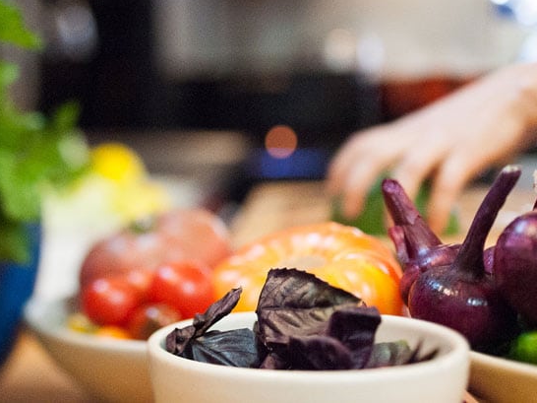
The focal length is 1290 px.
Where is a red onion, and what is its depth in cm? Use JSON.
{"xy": [464, 276], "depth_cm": 57.5}
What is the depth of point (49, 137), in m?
0.797
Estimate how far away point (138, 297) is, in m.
0.768
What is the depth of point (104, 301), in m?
0.762
